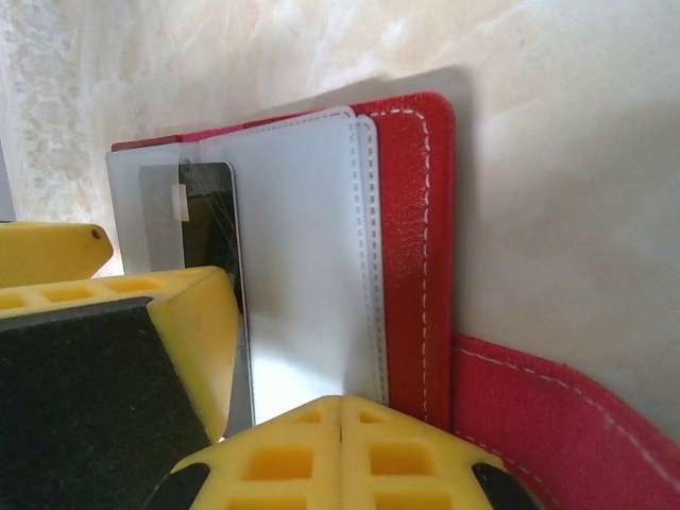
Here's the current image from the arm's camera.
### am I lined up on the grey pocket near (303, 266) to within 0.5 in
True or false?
False

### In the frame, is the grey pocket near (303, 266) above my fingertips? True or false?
True

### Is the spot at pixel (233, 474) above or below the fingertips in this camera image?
Below

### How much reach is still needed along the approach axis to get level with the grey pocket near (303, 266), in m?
0.015

